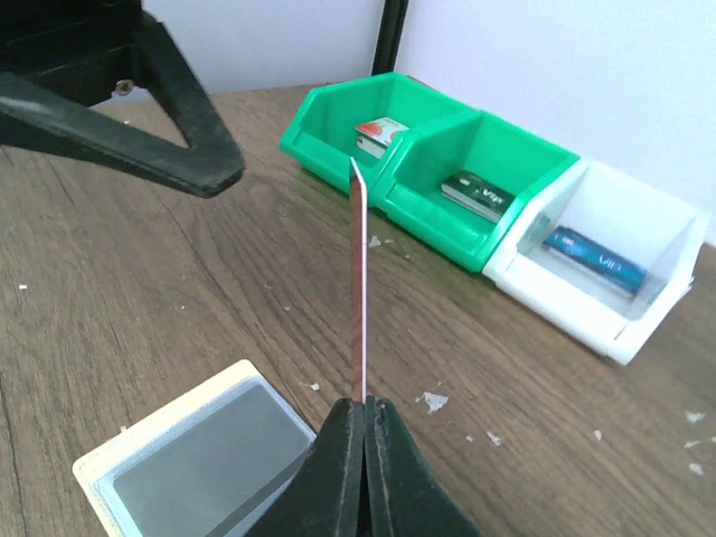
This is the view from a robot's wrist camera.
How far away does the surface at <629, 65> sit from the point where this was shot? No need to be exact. 519 millimeters
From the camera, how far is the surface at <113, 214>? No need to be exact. 368 millimeters
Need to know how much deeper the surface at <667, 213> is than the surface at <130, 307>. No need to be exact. 97 millimeters
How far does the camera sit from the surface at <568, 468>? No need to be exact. 265 millimeters
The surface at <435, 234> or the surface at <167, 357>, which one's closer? the surface at <167, 357>
